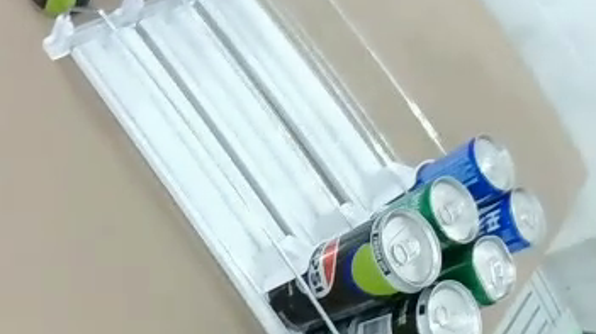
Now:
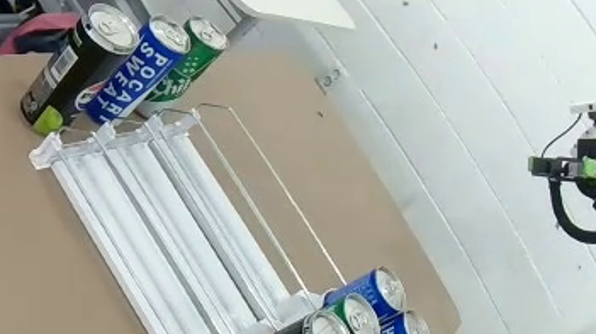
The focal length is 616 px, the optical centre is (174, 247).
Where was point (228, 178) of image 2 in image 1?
[300, 31]
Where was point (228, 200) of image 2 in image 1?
[299, 59]
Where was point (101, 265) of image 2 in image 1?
[137, 162]
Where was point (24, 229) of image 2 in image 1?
[40, 135]
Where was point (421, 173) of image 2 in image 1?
out of view
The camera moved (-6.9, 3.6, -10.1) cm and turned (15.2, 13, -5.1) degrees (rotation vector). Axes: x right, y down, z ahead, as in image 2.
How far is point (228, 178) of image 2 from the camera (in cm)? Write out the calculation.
Match in image 1: (300, 31)
Lens distortion: too large to triangulate
Depth ≈ 76.3 cm
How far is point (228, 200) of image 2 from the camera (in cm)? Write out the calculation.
Match in image 1: (299, 59)
Lens distortion: too large to triangulate
Depth ≈ 72.4 cm
